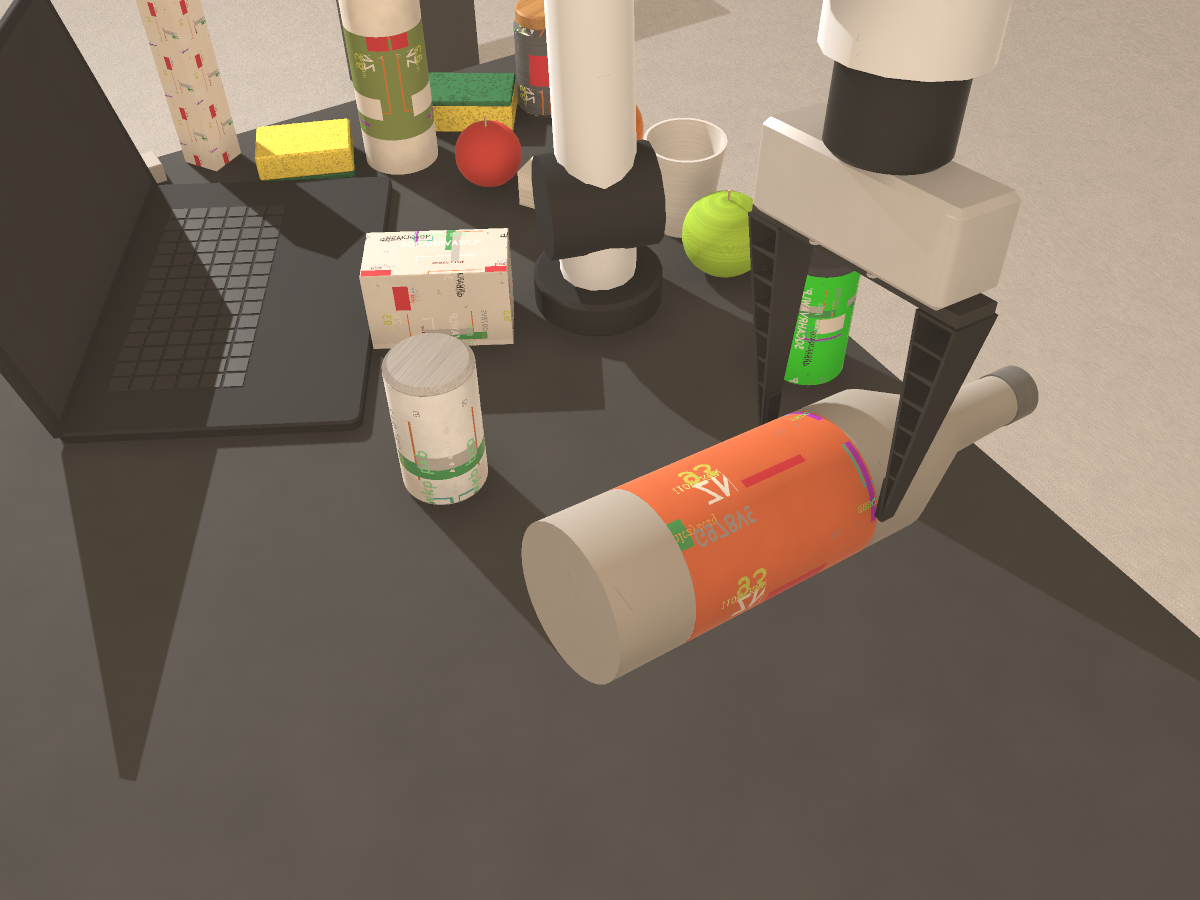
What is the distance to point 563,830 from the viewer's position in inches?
27.18

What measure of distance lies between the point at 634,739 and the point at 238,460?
39.7 cm

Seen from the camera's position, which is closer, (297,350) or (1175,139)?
(297,350)

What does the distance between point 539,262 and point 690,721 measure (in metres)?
0.461

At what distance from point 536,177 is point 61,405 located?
1.405 feet

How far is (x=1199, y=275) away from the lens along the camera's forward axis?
2276 millimetres

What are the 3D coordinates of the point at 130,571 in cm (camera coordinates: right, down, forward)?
(-34.2, 8.8, 83.0)

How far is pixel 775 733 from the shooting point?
735mm

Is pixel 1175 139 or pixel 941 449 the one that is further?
pixel 1175 139

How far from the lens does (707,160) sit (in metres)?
1.038

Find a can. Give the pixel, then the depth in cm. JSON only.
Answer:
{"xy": [436, 417], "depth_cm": 80.1}

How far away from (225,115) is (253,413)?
16.51 inches

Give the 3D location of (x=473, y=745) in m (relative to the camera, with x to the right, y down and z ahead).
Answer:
(-0.081, 0.189, 0.731)

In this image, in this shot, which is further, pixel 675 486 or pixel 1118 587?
pixel 1118 587

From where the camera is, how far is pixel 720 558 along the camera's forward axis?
1.599 feet

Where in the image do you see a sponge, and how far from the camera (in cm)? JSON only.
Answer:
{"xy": [305, 151], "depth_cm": 115.9}

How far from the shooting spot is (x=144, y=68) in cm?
290.1

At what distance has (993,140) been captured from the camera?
2.630 m

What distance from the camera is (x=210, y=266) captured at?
106.3 cm
